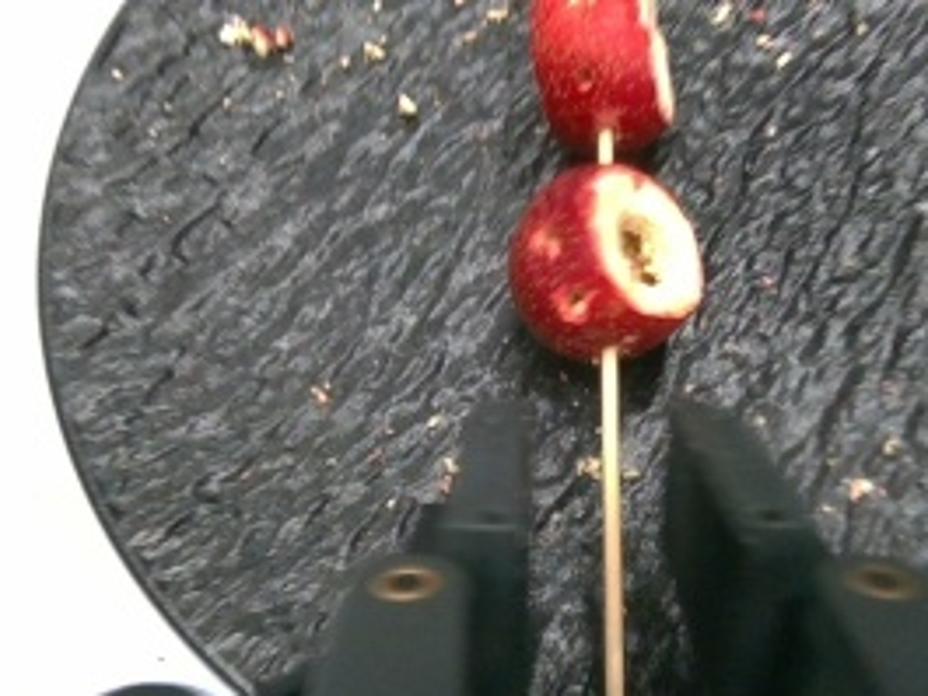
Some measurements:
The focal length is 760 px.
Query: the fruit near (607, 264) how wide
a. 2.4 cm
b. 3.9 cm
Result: a. 2.4 cm
